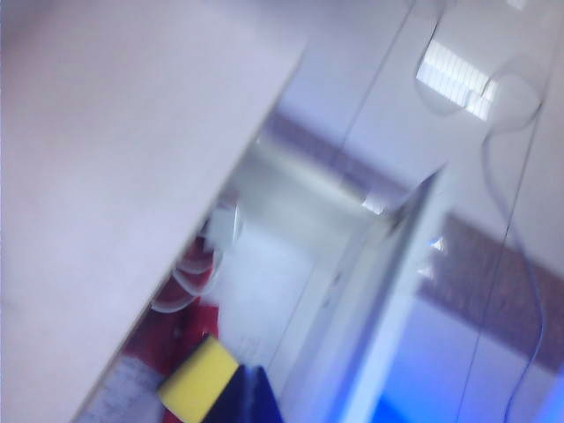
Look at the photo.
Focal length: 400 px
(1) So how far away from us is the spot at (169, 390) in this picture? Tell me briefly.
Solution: 36.6 cm from the camera.
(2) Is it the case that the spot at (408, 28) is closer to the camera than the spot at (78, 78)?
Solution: No
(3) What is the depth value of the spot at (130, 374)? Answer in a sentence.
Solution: It's roughly 40.7 cm from the lens.
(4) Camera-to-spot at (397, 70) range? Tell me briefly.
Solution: Somewhere near 111.5 cm.
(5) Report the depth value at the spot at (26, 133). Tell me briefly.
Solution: 28.9 cm or so.
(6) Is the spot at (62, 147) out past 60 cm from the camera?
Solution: No
